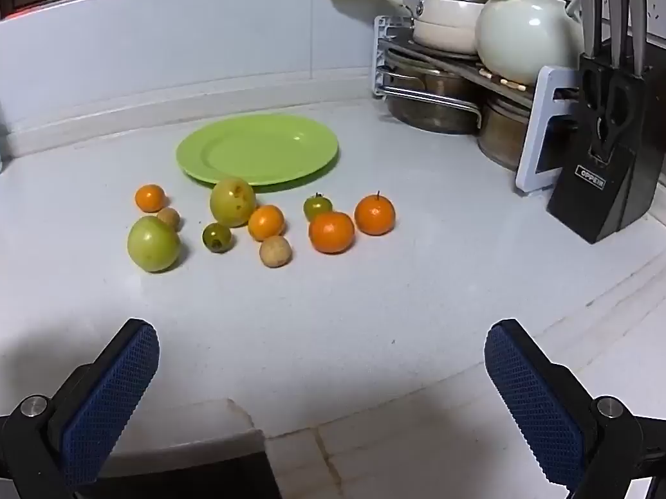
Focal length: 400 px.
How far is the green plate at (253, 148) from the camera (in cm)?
54.3
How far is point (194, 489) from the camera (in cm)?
19.3
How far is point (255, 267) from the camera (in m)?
0.355
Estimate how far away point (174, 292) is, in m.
0.321
